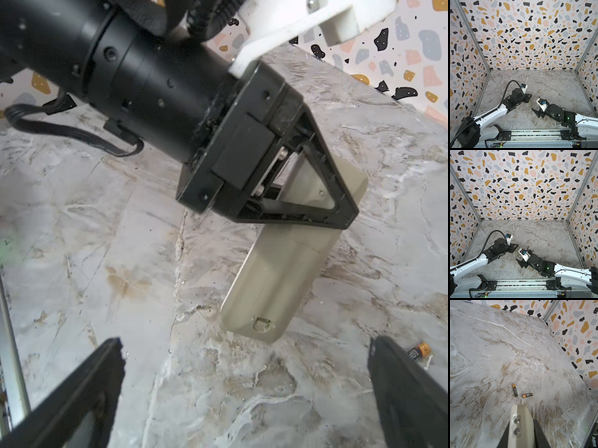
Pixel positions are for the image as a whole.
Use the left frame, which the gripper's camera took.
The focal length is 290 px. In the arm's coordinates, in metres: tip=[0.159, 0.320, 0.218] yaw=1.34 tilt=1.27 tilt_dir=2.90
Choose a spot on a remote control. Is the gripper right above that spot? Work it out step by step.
Remote control: at (279, 271)
Where the gripper would land: (236, 445)
Gap right in the image ≈ 0.024 m
Gap up in the image ≈ 0.064 m
Image right, in the arm's axes = (cos(yaw), sin(yaw)) = (cos(1.34), sin(1.34)) = (0.229, 0.973)
Image up, in the arm's axes = (-sin(yaw), cos(yaw)) = (-0.973, 0.229)
Move = gap right × image right + gap up × image up = 0.024 × (0.229, 0.973) + 0.064 × (-0.973, 0.229) = (-0.057, 0.038) m
Goal = tip + move = (0.159, 0.320) + (-0.057, 0.038) = (0.102, 0.358) m
Length of the move = √((-0.057)² + 0.038²) = 0.069 m
Lined up (within 0.02 m)? 0.069 ≥ 0.02, so no
